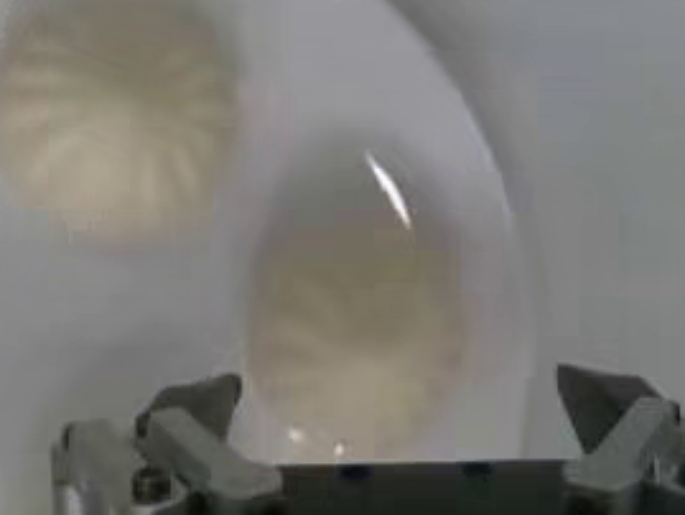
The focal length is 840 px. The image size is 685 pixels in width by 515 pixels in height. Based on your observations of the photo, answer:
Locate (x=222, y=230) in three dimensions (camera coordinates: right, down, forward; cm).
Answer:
(-4.3, -1.0, 31.0)

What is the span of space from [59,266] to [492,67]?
0.618 ft

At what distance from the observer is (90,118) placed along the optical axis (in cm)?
29.6

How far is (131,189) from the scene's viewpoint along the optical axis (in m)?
0.301

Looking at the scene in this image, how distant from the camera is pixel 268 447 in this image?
1.039ft

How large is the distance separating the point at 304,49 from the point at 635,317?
0.186 metres

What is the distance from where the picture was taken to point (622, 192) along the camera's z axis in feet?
1.200

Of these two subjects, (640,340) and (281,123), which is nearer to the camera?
(281,123)

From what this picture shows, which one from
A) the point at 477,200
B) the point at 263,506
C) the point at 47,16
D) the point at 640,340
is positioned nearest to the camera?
the point at 263,506

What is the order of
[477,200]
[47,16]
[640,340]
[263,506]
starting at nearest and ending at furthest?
[263,506], [47,16], [477,200], [640,340]

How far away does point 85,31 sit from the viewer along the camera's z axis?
0.956 feet

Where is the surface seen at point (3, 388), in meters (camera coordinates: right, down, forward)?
(-0.114, 0.044, 0.290)

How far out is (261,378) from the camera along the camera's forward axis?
315 mm

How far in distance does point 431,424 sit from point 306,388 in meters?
0.052

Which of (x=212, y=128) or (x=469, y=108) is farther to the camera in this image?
(x=469, y=108)

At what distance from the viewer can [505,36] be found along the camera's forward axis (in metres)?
0.349

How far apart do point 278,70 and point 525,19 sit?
116mm

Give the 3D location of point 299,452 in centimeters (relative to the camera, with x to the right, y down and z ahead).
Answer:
(-1.6, 7.2, 32.0)

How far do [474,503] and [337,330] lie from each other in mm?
170

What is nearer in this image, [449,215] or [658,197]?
[449,215]

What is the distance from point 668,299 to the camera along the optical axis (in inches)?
14.64

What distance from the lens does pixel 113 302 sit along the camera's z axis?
0.985 feet

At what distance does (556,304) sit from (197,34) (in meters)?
0.183
